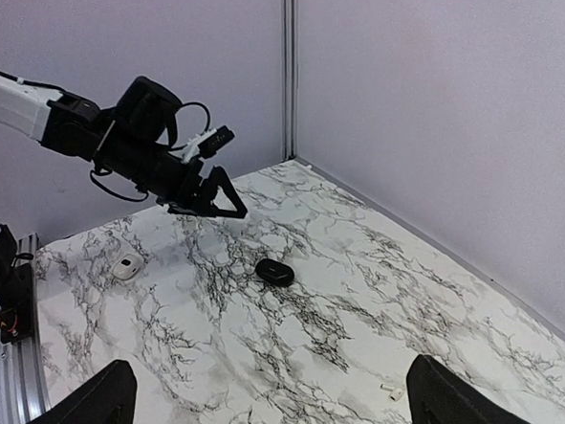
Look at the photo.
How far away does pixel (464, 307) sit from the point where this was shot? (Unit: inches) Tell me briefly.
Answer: Seen from the camera, pixel (464, 307) lies at a depth of 18.7in.
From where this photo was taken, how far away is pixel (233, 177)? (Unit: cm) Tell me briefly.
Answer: Along the camera's viewing axis, pixel (233, 177) is 90.8cm out.
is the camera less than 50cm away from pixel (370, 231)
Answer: No.
